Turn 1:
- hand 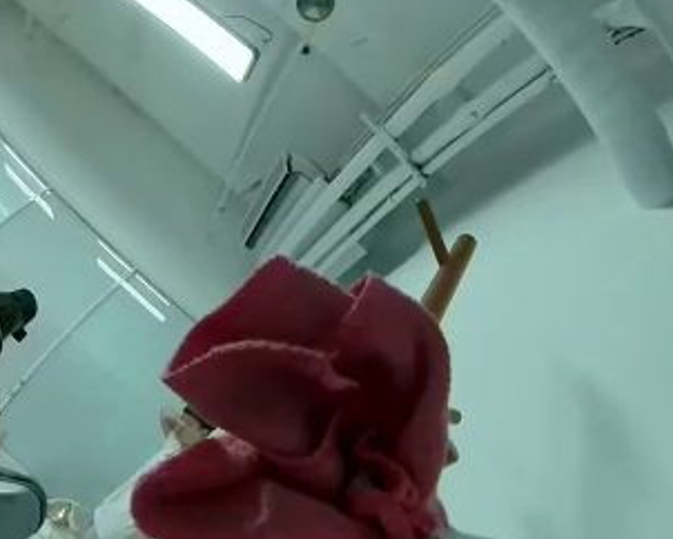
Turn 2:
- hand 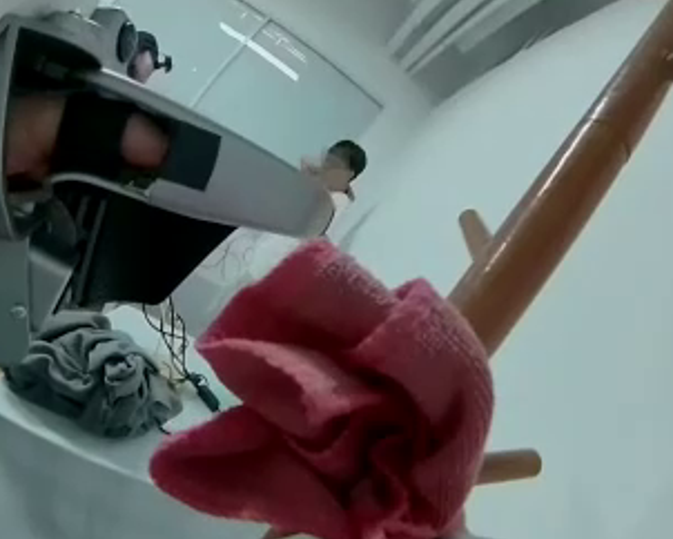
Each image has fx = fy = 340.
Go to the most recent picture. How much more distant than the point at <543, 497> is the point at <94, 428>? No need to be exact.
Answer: Roughly 4 in
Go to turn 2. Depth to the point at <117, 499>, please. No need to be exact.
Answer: Roughly 13 in
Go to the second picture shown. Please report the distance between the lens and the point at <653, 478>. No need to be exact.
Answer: Roughly 7 in
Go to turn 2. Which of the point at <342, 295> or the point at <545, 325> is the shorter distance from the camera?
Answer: The point at <342, 295>
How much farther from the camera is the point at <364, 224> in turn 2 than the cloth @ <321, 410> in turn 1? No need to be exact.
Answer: 66 in
